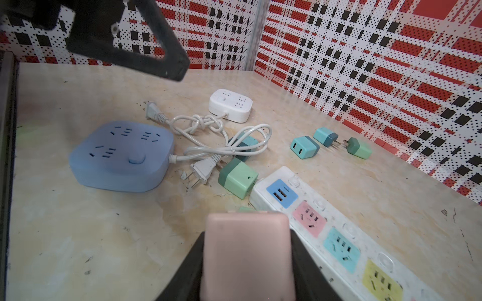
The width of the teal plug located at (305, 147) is 50mm.
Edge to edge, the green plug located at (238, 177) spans 47mm.
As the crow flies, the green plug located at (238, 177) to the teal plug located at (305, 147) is 174mm.
